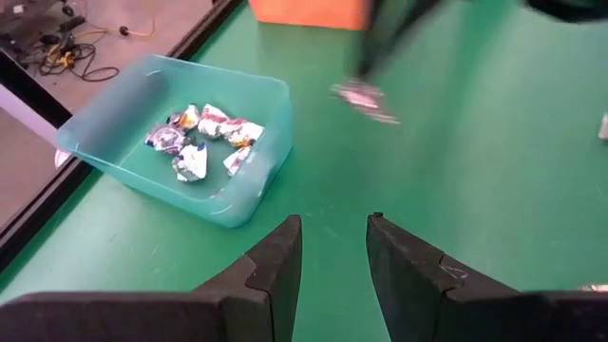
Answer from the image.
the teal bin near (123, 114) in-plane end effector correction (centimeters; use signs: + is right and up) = (-20, 1)
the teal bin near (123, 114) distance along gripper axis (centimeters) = 22
